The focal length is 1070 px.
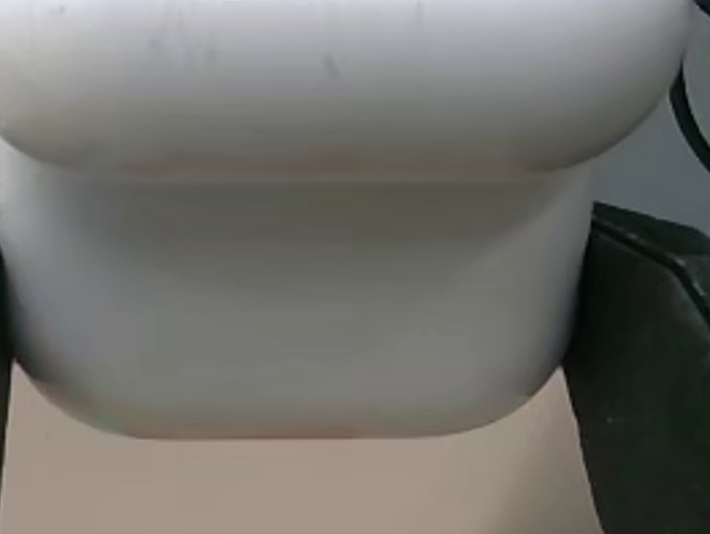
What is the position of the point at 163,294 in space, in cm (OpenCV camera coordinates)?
(-1.5, 0.2, 8.4)

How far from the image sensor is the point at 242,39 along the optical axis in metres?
0.067

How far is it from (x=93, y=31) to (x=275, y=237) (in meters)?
0.024

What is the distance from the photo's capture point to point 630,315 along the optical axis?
8.7 cm

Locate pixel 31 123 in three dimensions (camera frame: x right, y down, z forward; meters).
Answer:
(-0.022, -0.010, 0.069)

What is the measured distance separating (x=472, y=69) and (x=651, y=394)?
1.13 inches

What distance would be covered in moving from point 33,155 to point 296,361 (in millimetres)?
28

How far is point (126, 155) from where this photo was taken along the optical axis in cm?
7.1

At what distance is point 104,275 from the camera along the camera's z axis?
0.083 m

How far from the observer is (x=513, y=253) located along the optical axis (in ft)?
0.282

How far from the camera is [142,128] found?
6.9 centimetres

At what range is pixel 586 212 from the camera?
3.48 inches

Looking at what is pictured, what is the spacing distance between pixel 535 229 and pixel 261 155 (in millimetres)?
24

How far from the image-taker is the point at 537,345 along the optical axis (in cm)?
9.1

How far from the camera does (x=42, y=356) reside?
86mm

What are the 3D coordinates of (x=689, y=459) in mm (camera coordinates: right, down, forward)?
(22, 13, 76)
